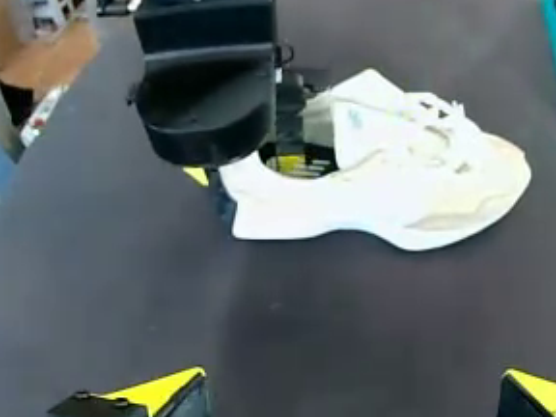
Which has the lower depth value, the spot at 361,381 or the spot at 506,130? spot at 361,381
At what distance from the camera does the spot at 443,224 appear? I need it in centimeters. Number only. 33.1
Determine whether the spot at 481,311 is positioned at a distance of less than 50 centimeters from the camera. Yep
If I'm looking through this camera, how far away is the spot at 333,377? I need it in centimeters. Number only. 30.3
